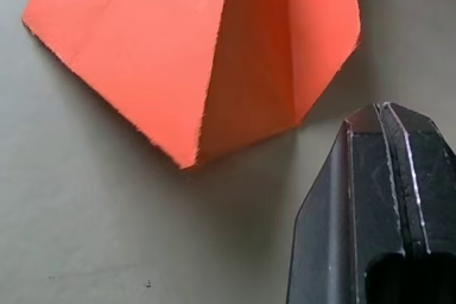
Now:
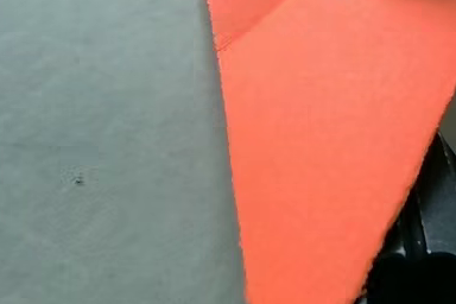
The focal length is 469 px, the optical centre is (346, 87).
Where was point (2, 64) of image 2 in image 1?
[48, 222]
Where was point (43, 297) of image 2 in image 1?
out of view
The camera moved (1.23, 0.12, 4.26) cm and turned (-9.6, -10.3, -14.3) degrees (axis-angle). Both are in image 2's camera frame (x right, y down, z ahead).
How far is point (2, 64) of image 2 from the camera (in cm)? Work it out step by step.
In image 1: (48, 222)
Lens distortion: too large to triangulate
Depth by eye ≈ 9.8 cm
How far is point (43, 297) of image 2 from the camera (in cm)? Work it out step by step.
In image 1: out of view, so can't triangulate
Depth by eye ≈ 8.2 cm
